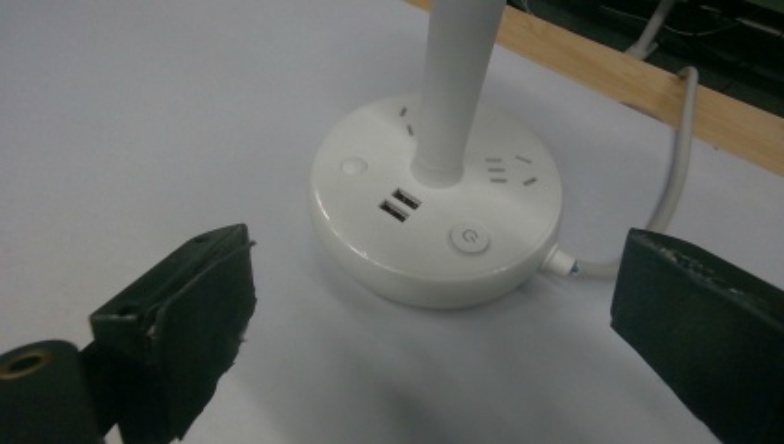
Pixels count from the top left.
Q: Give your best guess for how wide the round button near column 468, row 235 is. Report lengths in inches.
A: It measures about 0.6 inches.
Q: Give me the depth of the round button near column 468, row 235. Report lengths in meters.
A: Roughly 0.163 meters.
